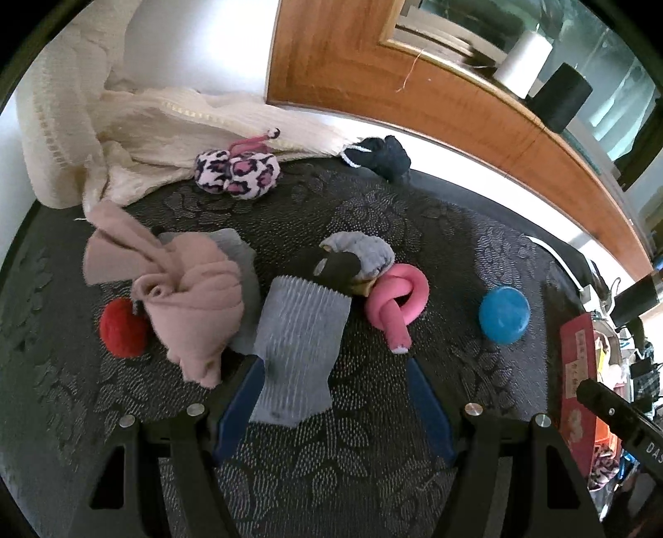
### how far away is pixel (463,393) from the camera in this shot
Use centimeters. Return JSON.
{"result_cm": 18.6}

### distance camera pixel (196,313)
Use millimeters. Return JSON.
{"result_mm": 111}

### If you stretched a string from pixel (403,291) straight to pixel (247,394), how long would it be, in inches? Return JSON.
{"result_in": 5.6}

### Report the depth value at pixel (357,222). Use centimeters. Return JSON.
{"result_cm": 23.4}

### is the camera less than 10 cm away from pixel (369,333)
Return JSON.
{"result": false}

